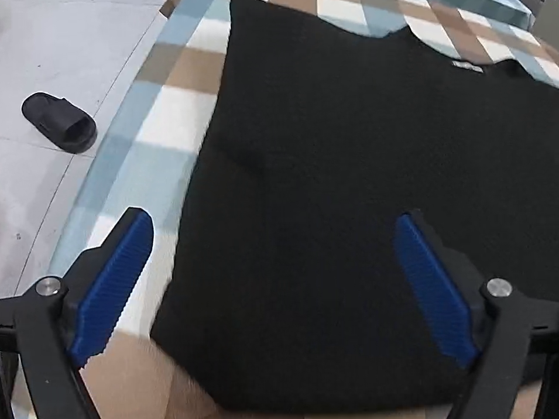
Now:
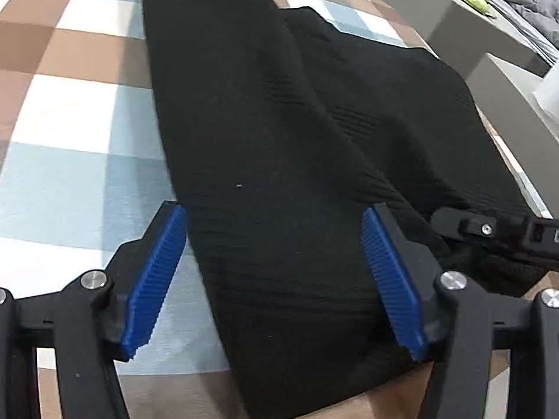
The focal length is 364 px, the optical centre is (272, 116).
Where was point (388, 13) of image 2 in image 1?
[558, 58]
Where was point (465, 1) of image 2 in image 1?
out of view
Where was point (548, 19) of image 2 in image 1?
out of view
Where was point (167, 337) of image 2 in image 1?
hidden
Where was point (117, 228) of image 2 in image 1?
hidden
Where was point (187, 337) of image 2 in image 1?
hidden
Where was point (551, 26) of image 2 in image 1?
out of view
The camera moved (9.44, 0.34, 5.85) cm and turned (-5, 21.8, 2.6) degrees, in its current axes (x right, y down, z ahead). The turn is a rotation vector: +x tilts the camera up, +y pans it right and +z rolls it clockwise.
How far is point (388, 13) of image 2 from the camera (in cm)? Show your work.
Same point in image 1: (558, 58)
Lens distortion: too large to triangulate
Depth by eye ~ 62.4 cm
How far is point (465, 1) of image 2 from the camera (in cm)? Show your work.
Same point in image 1: out of view, so can't triangulate
Depth by eye ~ 88.5 cm
